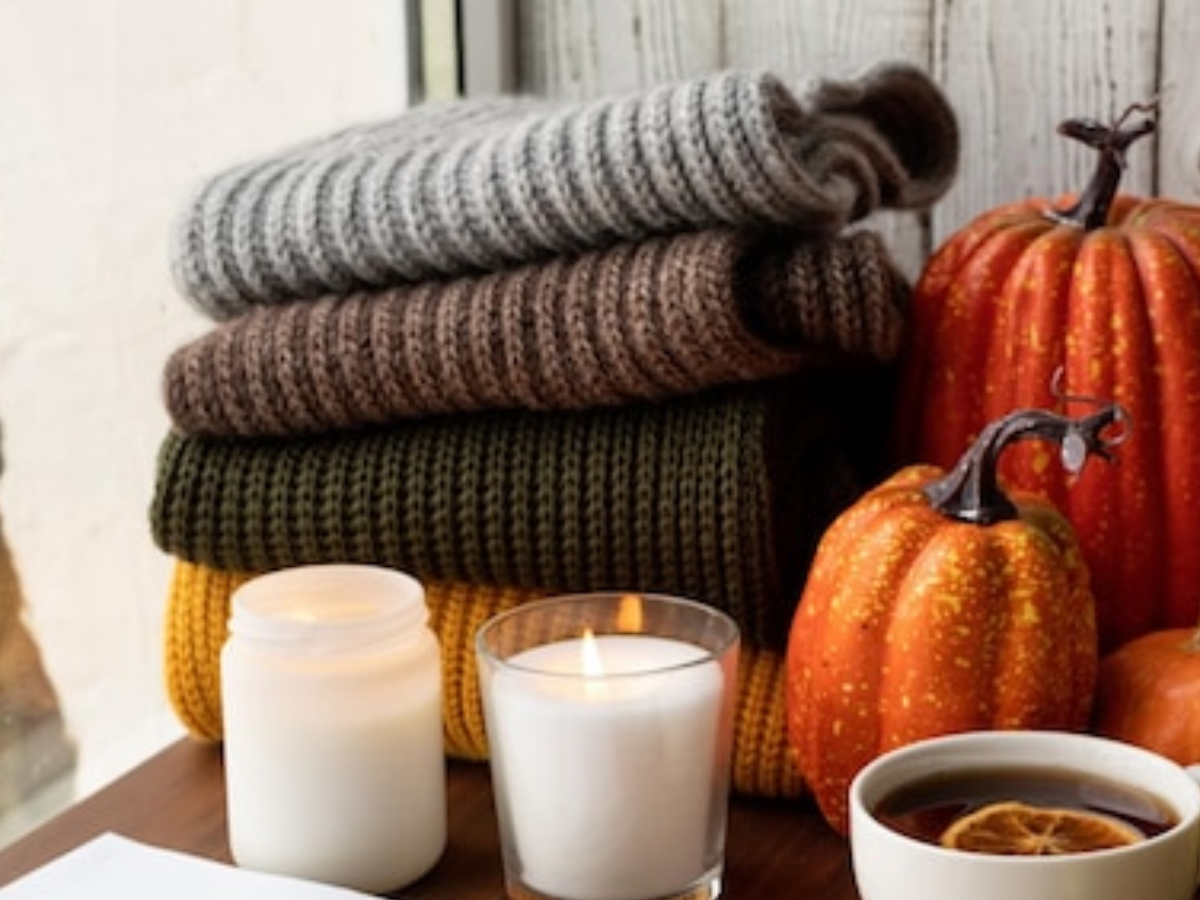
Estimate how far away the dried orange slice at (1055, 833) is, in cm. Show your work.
Edges: (946, 831), (1144, 840)
Actual size: about 6.9 cm
Apparent size = sqrt((1144 - 946)^2 + (840 - 831)^2) = 198 px
Focal length: about 2210 px
Distance from the camera = focal length * actual size / apparent size = 2210 * 6.9 / 198 = 77.0 cm
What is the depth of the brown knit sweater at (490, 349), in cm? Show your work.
Edges: (161, 401), (903, 278)
Actual size: about 31.8 cm
Apparent size = sqrt((903 - 161)^2 + (401 - 278)^2) = 752 px
Distance from the camera = focal length * actual size / apparent size = 2210 * 31.8 / 752 = 93.5 cm
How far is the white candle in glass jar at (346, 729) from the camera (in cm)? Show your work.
Edges: (335, 566), (335, 886)
Actual size: about 12.9 cm
Apparent size = 886 - 566 = 320 px
Distance from the camera = focal length * actual size / apparent size = 2210 * 12.9 / 320 = 89.1 cm
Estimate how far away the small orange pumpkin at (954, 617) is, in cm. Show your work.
Edges: (1117, 408), (833, 828)
Actual size: about 19.8 cm
Apparent size = sqrt((1117 - 833)^2 + (828 - 408)^2) = 507 px
Distance from the camera = focal length * actual size / apparent size = 2210 * 19.8 / 507 = 86.3 cm
